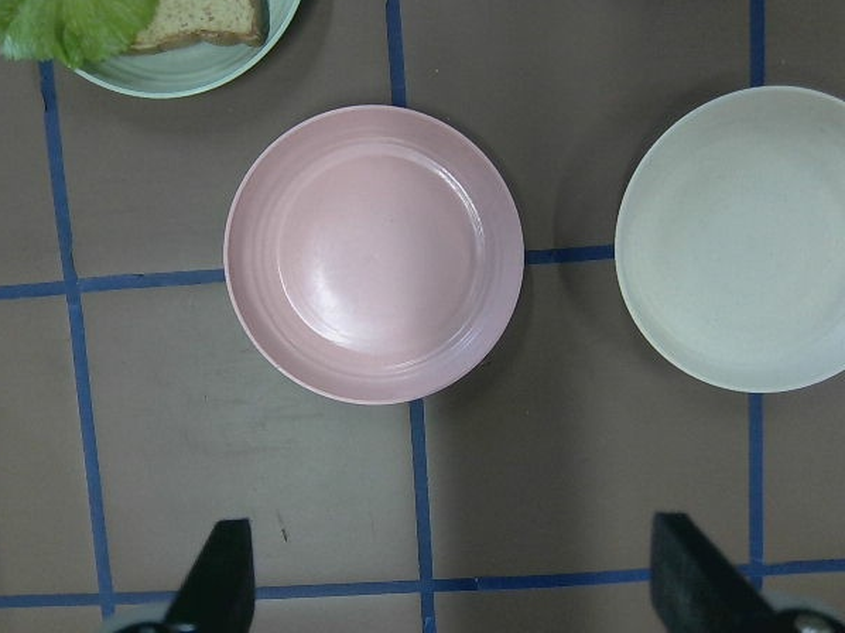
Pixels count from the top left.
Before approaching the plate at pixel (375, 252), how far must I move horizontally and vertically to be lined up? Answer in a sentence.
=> The offset is 3.0cm to the left and 5.4cm up.
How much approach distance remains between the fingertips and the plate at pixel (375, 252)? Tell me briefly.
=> Something like 31.1cm.
